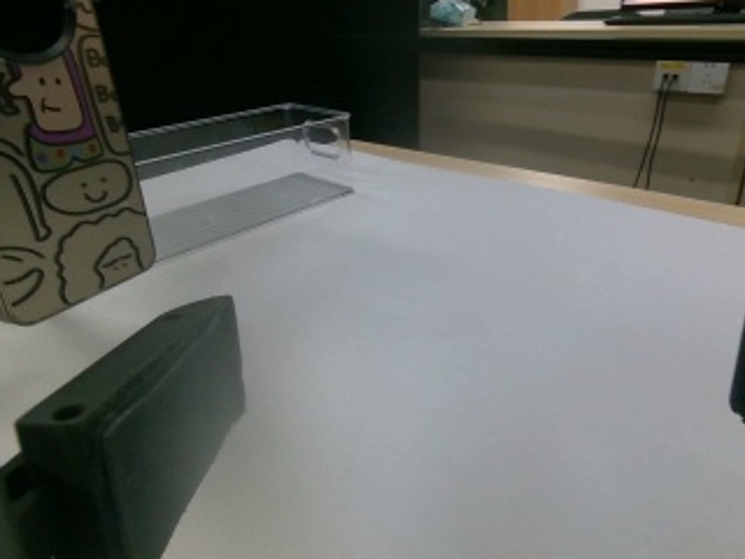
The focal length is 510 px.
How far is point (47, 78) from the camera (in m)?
0.213
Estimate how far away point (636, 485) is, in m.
0.185
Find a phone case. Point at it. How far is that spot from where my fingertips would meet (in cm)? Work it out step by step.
Where the fingertips would meet: at (479, 308), depth ~ 11.2 cm
Phone case: at (47, 206), depth ~ 22.0 cm
Forward = object depth - fingertip depth = 22.0 - 11.2 = 10.8 cm
Right of the fingertips ~ -18.0 cm
Down from the fingertips ~ -3.8 cm
Distance = sqrt(forward**2 + right**2 + down**2) = sqrt(10.8**2 + (-18.0)**2 + (-3.8)**2) = 21.3 cm
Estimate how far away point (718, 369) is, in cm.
23.9
